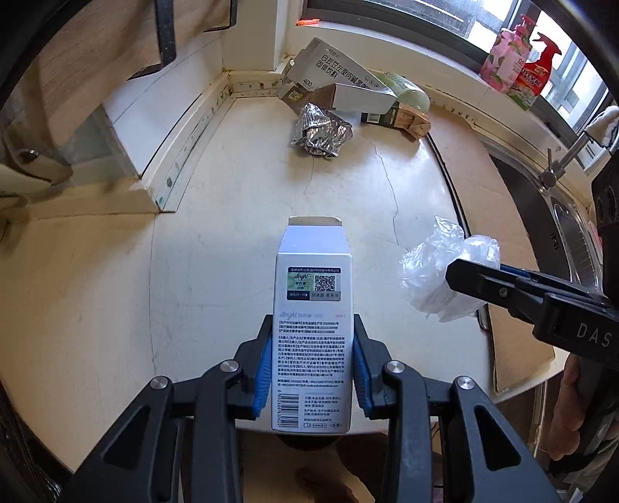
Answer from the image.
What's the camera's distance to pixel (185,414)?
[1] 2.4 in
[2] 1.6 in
[1] 2.4 in
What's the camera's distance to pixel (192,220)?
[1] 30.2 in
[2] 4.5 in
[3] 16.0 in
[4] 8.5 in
[4] 8.5 in
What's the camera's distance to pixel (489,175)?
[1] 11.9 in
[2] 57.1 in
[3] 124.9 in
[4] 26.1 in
[1] 11.9 in
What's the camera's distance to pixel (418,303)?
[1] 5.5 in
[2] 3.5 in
[1] 5.5 in
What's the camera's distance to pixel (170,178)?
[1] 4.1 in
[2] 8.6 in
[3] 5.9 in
[2] 8.6 in
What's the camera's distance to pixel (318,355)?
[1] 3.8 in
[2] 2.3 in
[1] 3.8 in
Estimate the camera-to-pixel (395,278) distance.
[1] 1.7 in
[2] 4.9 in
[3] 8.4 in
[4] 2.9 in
[3] 8.4 in
